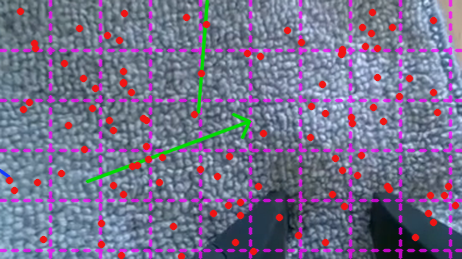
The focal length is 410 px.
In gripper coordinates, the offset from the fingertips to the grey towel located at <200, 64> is 3 centimeters to the left, 4 centimeters up and 1 centimeter forward.
